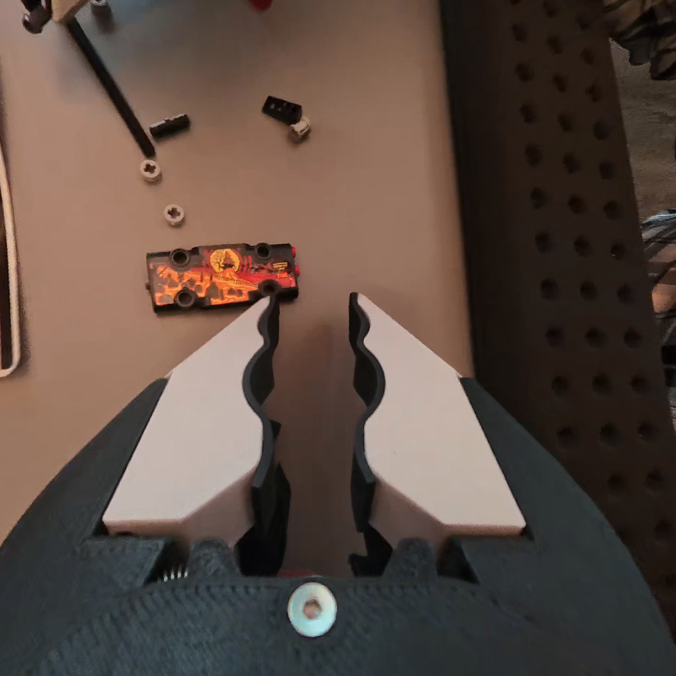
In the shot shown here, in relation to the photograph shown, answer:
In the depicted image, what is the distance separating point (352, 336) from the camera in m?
0.134

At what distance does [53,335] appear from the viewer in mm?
134

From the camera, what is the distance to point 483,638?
0.048m

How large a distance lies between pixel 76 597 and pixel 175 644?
0.018m

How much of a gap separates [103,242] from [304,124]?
0.097 meters

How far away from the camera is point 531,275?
0.179 m

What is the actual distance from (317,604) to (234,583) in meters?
0.011

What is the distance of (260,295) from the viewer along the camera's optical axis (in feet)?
0.510

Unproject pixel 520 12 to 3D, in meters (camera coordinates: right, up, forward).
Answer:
(0.090, 0.163, 0.201)

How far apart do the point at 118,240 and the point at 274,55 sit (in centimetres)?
11.3

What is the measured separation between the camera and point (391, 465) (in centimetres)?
7.3

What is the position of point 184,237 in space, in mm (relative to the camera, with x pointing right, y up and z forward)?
(-63, 41, 154)

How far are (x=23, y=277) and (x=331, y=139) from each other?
14.0 centimetres

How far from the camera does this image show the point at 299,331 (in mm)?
163

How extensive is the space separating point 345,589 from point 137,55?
204 millimetres

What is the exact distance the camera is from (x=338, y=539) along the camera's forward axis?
156mm

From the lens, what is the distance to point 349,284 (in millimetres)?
174

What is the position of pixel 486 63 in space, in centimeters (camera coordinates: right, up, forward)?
(7.0, 13.2, 19.3)
